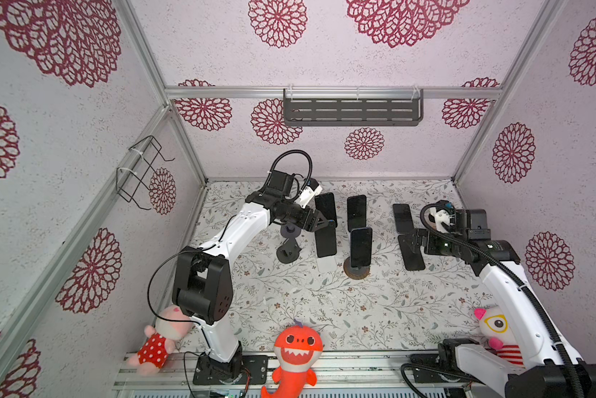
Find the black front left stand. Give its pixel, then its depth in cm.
(290, 250), 94.6 cm
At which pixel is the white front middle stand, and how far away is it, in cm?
(327, 264), 95.8 cm
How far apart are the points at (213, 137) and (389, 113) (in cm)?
70.4
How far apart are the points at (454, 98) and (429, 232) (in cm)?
59.1
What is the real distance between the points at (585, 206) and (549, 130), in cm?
24.5
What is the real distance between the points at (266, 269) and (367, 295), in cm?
36.0
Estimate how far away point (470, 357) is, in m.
0.600
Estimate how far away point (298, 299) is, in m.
0.886
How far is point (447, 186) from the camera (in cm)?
122.2
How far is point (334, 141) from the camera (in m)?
1.139
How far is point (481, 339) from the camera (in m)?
0.809
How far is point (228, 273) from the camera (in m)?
0.488
